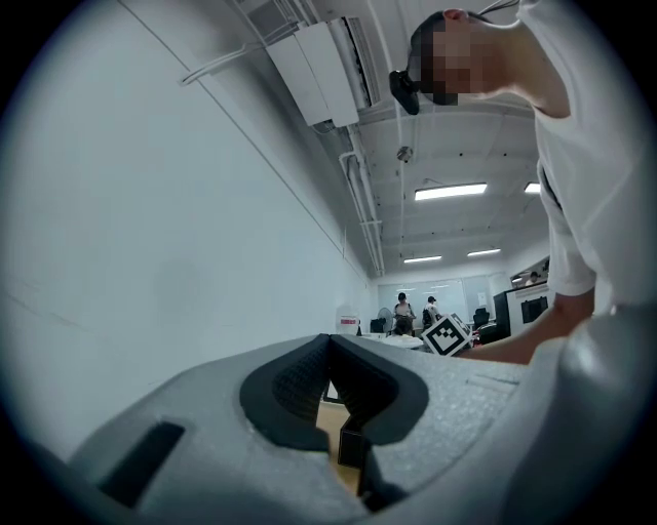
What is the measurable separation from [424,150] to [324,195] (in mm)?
1927

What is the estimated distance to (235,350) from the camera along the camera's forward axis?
0.638 metres

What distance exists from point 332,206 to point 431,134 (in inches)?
79.78

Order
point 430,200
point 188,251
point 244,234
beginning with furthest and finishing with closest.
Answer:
point 430,200, point 244,234, point 188,251

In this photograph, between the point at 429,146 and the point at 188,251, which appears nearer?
the point at 188,251

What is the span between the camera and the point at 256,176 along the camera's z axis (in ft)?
2.881

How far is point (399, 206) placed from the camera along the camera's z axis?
3536 mm

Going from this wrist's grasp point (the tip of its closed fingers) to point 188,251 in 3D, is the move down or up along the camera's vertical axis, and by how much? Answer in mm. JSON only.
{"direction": "up", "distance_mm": 87}

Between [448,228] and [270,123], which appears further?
[448,228]

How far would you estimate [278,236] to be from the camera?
1.074m

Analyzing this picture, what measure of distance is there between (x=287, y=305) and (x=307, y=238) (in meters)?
0.677

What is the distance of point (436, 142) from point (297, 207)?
8.465ft

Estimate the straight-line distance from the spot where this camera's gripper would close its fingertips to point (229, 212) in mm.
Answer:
834

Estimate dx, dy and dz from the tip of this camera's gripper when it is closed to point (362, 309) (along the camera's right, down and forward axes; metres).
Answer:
(0.898, 1.210, 3.714)

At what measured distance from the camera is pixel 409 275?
5261 millimetres

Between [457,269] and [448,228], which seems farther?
[457,269]

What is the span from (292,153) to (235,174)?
892 millimetres

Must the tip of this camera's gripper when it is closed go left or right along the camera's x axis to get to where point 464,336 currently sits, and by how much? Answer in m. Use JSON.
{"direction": "right", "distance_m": 0.227}

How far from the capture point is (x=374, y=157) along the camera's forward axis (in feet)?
7.620

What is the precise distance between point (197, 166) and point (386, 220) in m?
4.282

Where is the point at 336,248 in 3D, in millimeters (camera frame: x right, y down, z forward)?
(129, -172, 2303)

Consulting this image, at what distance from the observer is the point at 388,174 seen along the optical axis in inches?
103.13

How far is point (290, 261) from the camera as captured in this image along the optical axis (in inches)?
46.52

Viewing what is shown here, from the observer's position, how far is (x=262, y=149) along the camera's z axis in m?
0.920

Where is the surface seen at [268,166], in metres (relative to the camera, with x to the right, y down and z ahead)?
(-0.430, -0.684, 0.990)

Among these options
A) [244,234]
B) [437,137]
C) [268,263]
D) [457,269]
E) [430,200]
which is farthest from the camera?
[457,269]

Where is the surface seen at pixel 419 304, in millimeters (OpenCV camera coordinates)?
(3202, 1538, 4847)
